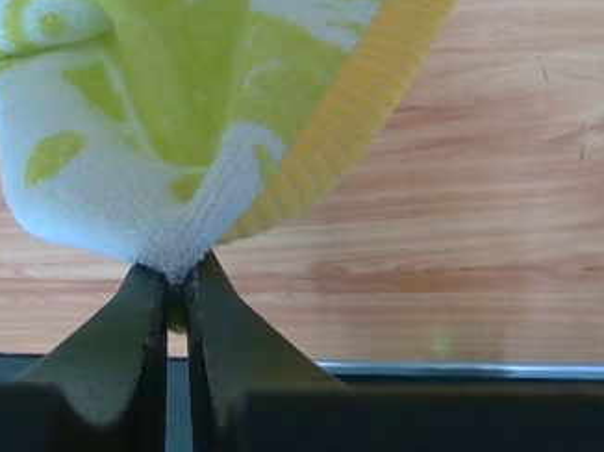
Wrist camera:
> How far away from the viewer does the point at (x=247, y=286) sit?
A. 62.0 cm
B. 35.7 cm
B
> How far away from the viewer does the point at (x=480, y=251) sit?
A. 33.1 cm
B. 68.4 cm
A
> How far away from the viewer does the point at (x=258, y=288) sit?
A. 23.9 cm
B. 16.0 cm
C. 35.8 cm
C
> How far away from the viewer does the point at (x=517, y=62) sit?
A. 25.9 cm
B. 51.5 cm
A
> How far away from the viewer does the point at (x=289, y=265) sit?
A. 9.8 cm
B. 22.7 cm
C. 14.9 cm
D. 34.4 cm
D
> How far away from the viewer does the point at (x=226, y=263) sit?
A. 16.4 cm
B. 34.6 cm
B
